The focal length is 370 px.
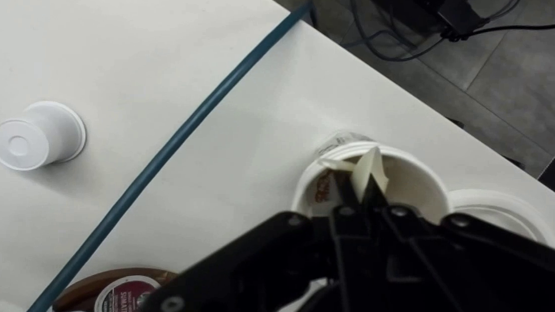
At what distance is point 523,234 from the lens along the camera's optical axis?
36.1 cm

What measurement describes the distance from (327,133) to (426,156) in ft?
0.322

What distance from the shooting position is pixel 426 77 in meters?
1.164

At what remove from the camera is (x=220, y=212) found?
1.094 feet

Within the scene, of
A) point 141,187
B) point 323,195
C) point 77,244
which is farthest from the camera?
point 77,244

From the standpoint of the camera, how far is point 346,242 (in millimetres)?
102

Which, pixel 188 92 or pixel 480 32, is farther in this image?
pixel 480 32

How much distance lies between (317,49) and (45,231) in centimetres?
28.1

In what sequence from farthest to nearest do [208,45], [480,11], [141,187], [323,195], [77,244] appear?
[480,11] → [77,244] → [208,45] → [141,187] → [323,195]

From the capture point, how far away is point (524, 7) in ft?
3.687

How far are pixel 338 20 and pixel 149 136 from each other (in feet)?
3.010

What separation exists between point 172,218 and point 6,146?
135 millimetres

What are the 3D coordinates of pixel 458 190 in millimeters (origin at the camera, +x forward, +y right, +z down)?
(339, 169, 32)

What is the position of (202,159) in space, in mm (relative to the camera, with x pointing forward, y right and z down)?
(319, -65, 3)

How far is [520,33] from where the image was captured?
114.8 cm

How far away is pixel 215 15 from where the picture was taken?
0.287 m

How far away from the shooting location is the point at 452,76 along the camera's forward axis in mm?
1169

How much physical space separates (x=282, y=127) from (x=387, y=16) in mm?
932

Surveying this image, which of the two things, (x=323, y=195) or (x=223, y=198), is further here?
(x=223, y=198)

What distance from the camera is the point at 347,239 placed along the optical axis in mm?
104

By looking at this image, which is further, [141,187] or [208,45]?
[208,45]

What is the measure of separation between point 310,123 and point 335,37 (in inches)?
34.06

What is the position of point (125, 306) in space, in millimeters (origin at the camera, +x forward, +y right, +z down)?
(285, -117, 116)
